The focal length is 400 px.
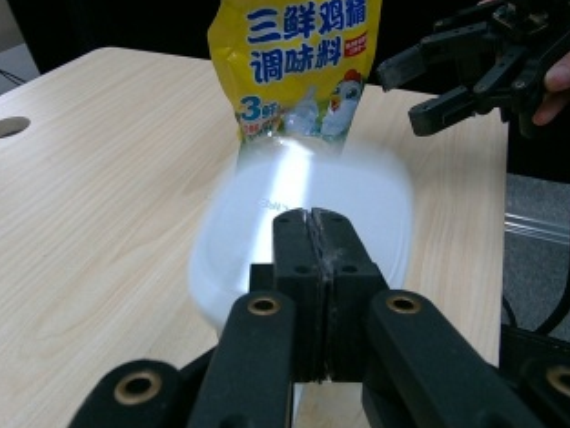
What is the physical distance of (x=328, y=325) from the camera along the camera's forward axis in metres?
0.08

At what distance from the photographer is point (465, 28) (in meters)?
0.30

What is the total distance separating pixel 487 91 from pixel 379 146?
0.475ft

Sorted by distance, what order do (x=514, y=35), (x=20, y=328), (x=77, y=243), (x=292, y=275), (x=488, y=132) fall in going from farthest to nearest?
(x=488, y=132)
(x=77, y=243)
(x=514, y=35)
(x=20, y=328)
(x=292, y=275)

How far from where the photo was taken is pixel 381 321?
6.8 cm

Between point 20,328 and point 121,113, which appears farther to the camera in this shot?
point 121,113

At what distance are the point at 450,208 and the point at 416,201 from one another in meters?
0.03

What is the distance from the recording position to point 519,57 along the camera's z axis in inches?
10.29

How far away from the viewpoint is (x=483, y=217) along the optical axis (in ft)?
1.05

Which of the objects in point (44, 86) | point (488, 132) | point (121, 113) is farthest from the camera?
point (44, 86)

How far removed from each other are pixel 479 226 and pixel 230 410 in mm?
306

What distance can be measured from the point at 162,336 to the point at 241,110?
0.16 m

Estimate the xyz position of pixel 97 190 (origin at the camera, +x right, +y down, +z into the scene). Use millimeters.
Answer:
(-167, -21, 345)

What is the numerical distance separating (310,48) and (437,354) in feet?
0.80

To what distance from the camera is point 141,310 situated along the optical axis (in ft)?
0.82

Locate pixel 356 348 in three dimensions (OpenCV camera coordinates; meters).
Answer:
(0.014, 0.027, 0.080)

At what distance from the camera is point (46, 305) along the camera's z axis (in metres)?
0.25

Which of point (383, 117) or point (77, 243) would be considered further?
point (383, 117)

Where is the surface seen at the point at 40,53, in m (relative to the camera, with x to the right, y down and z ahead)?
(-0.927, -0.609, 1.459)

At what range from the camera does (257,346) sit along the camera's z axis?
0.06 m

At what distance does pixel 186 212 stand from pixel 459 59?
0.819ft

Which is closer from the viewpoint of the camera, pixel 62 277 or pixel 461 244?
pixel 62 277

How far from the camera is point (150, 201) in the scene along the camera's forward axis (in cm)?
33.5
